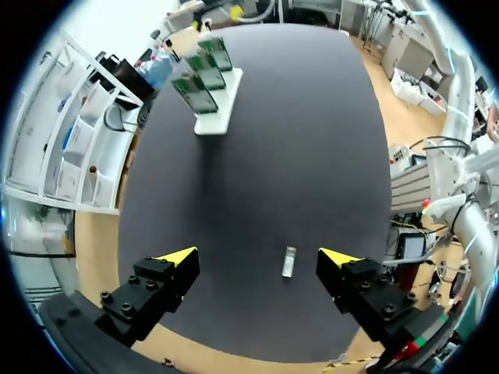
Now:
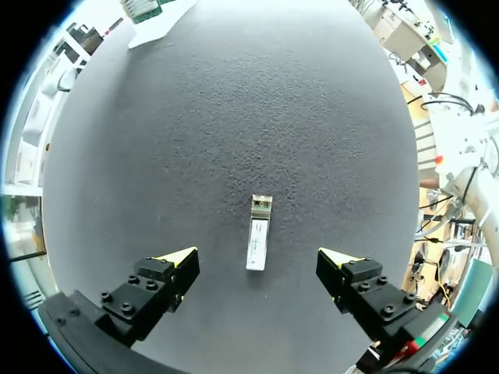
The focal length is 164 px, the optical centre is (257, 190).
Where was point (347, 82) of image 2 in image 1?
[342, 179]
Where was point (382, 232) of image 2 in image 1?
hidden
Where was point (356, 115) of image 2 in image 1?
[343, 203]
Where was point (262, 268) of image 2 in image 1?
[291, 277]
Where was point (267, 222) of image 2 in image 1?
[294, 258]
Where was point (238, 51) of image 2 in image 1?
[280, 164]
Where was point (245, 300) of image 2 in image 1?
[282, 291]
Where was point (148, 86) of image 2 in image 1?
[229, 183]
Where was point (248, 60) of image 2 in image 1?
[286, 172]
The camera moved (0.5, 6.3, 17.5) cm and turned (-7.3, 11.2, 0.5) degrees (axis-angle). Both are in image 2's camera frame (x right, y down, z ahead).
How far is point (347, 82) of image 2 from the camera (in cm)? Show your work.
Same point in image 1: (342, 179)
Lens distortion: too large to triangulate
Depth by eye ≈ 13.7 cm
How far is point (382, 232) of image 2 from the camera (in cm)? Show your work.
Same point in image 1: hidden, so can't triangulate
Depth by eye ≈ 12.6 cm
